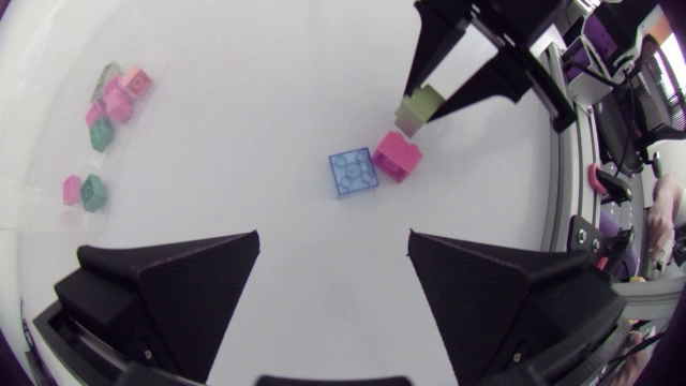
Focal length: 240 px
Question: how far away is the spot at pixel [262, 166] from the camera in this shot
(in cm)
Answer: 20 centimeters

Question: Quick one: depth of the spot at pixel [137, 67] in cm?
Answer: 19 centimeters

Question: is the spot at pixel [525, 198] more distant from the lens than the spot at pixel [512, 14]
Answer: Yes

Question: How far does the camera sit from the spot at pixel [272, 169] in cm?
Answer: 20 centimeters

